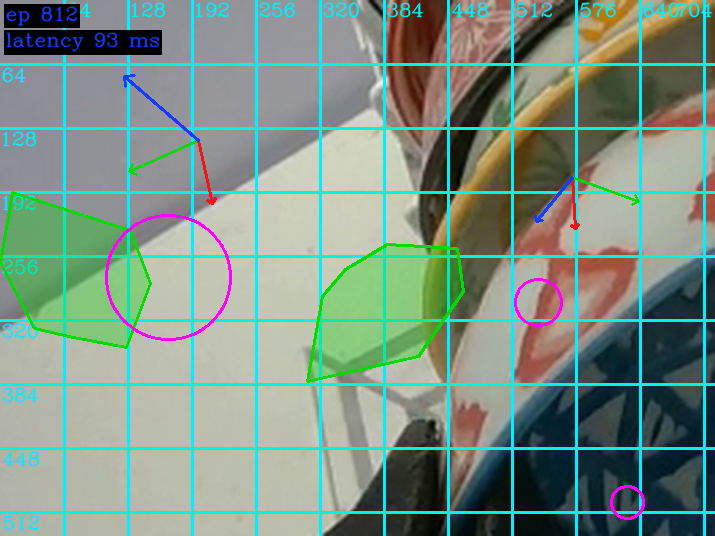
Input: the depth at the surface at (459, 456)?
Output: About 122 mm.
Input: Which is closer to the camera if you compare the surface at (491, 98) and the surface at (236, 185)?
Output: The surface at (491, 98).
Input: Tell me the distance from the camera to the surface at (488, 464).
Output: About 113 mm.
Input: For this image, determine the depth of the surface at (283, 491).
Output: About 576 mm.
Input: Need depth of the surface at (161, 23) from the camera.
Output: About 589 mm.
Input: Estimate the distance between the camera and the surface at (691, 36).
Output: About 134 mm.
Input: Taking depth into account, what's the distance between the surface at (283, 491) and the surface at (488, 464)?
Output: About 476 mm.
